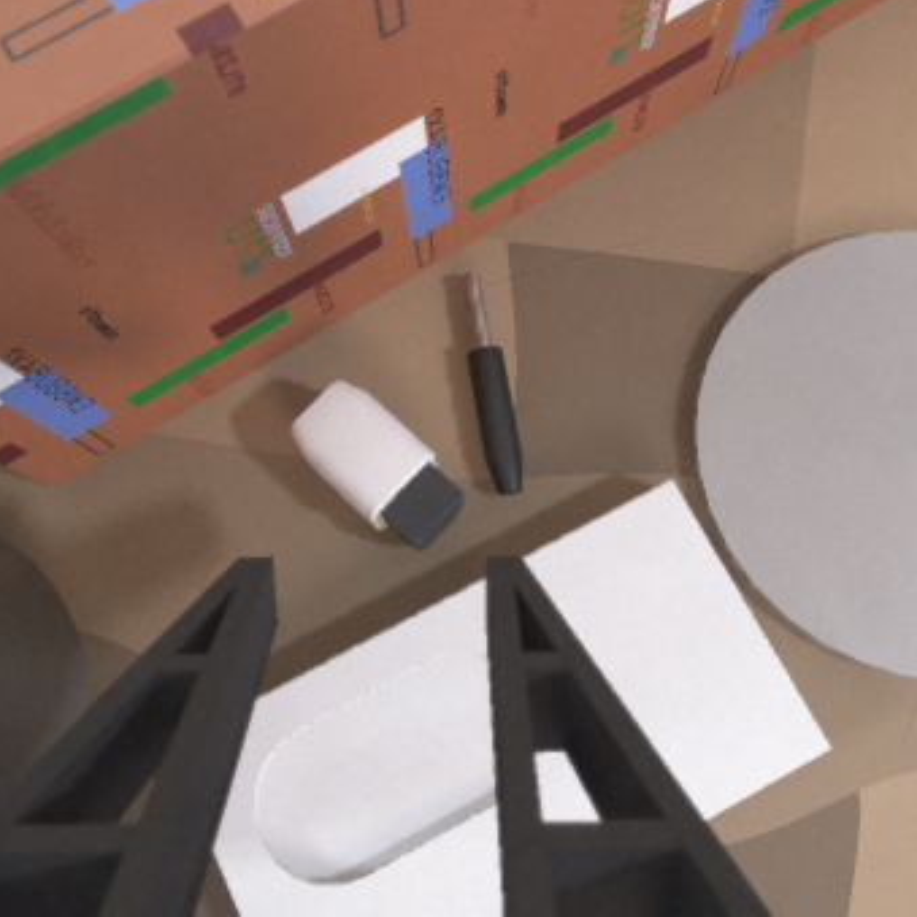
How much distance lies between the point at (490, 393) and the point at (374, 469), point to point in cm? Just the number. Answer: 3.1
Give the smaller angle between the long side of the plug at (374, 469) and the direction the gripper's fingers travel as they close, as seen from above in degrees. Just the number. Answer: 43
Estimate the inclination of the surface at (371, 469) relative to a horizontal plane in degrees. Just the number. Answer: 0
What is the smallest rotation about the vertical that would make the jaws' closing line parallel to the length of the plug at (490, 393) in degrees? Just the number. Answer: 81
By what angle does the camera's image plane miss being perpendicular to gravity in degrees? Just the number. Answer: 13
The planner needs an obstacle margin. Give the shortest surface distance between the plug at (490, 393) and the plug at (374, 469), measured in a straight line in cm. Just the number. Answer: 0.8
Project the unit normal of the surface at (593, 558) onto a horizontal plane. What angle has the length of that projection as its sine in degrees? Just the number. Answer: 0
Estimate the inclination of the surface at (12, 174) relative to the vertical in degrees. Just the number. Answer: 1
